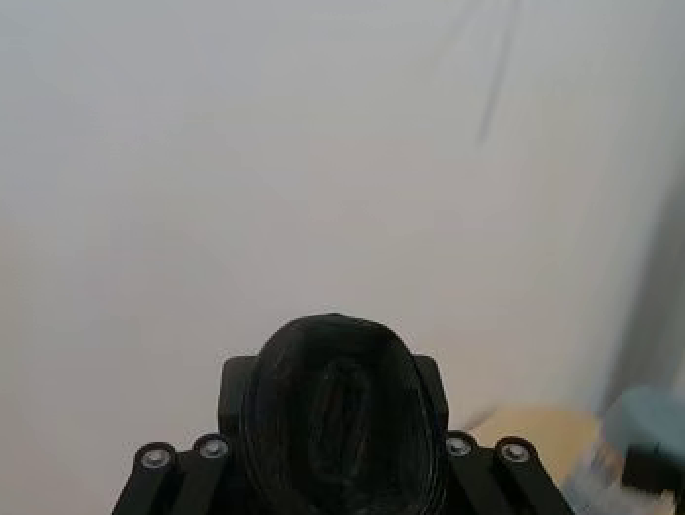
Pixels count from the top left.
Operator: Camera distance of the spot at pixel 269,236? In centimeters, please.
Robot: about 35.4 centimeters
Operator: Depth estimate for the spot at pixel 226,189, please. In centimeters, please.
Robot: about 32.3 centimeters
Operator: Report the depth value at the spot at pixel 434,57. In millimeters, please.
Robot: about 412 millimeters
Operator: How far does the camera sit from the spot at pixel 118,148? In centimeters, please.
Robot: about 27.5 centimeters
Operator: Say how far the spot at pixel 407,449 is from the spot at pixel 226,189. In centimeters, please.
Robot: about 19.5 centimeters
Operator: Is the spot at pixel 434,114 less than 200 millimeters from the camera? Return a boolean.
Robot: false
